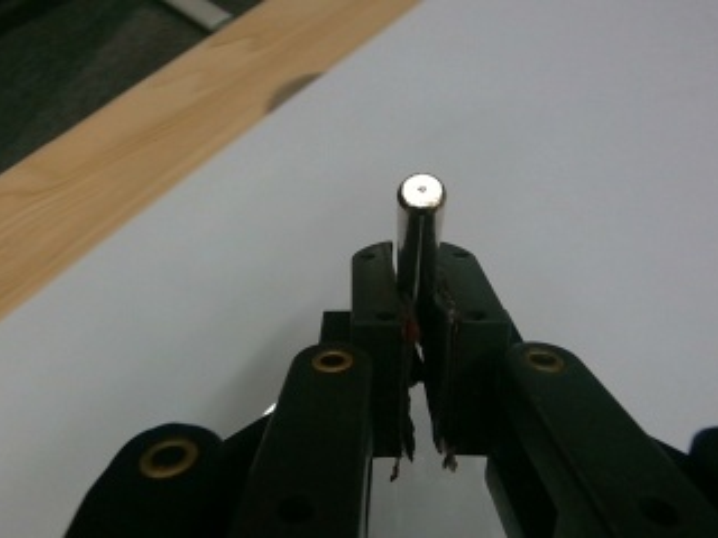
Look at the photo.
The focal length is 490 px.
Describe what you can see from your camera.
My black gripper is holding a shiny metal cylinder upright between its fingertips. Behind it is a plain white surface, with a strip of light wood running diagonally across the upper left. Beyond the wood, the corner of the view is dark.
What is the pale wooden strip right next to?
The large white surface
Give the 3D distance separating the spot at pixel [633, 247] and the spot at pixel [187, 391].
15.3 cm
Give the 3D distance separating the spot at pixel [54, 104] and the short shiny metal cylinder located at [420, 220].
142.6 cm
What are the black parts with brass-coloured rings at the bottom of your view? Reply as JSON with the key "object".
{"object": "gripper fingers"}
